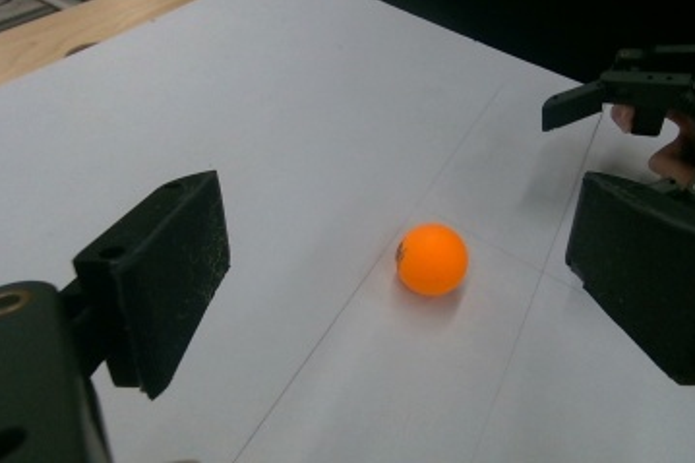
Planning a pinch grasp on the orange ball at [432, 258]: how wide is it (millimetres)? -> Best guess: 38 mm.
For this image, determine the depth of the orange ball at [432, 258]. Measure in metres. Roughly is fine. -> Looks like 0.22 m.
